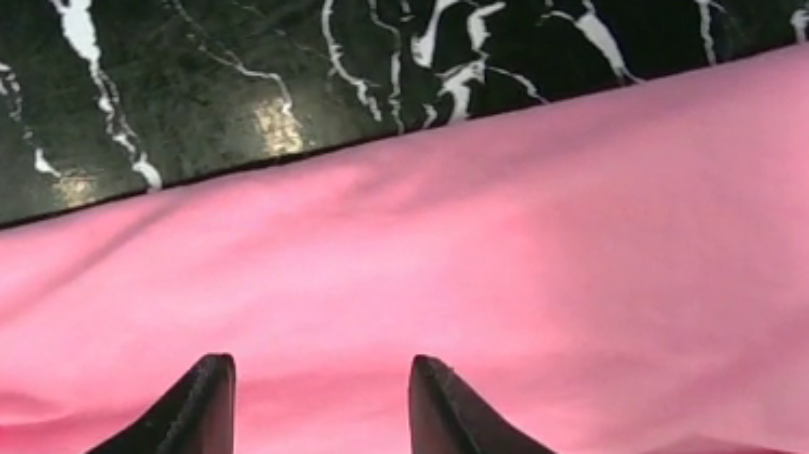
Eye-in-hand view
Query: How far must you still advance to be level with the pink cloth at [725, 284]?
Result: 2.5 in.
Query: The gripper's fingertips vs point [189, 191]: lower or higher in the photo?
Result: Lower.
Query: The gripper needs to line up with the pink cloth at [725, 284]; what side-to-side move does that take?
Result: 4.3 in to the right.
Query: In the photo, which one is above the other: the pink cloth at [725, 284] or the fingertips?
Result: The pink cloth at [725, 284].
